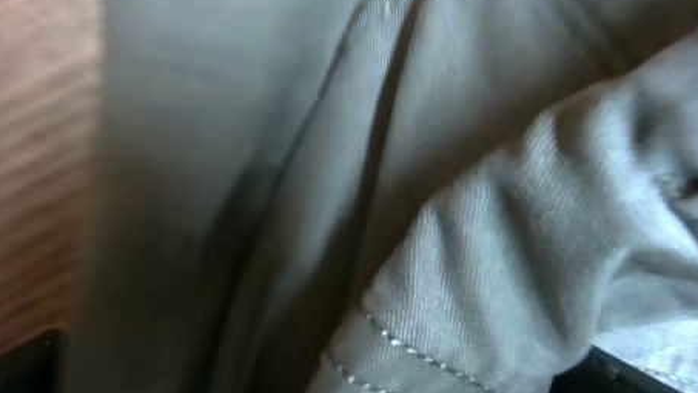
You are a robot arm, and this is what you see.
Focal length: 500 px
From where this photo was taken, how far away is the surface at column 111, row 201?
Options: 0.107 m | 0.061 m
0.107 m
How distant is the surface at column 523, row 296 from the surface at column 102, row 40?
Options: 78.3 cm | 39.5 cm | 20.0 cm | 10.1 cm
10.1 cm
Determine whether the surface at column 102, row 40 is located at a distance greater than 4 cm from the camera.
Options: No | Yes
Yes
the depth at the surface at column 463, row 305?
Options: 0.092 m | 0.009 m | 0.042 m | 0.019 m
0.092 m
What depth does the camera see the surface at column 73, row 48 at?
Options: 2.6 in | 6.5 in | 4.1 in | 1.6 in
4.1 in
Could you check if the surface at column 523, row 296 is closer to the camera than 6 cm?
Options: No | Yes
No
